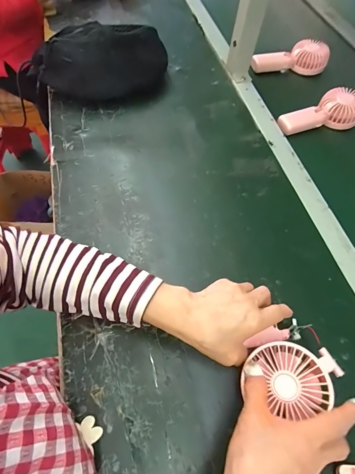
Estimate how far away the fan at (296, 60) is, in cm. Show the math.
Opposite edges: (252, 56), (328, 60)
Physical size ≈ 18.1 cm
Size in the image = √((328 - 252)² + (60 - 56)²) = 76 px
Focal length ≈ 280 px
Distance = focal length · physical size / size in the image = 280 · 18.1 / 76 = 66.7 cm
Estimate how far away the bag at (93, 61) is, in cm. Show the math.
Opposite edges: (34, 59), (167, 66)
Physical size ≈ 26.0 cm
Size in the image = √((167 - 34)² + (66 - 59)²) = 133 px
Distance = focal length · physical size / size in the image = 280 · 26.0 / 133 = 54.7 cm
